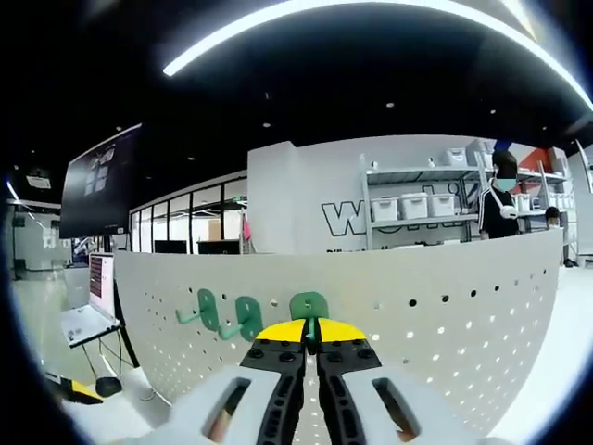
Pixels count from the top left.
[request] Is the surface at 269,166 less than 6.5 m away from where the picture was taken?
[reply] Yep.
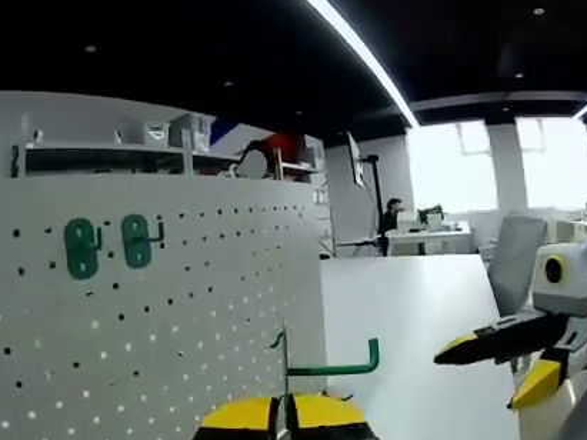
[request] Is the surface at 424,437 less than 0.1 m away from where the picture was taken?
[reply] Nope.
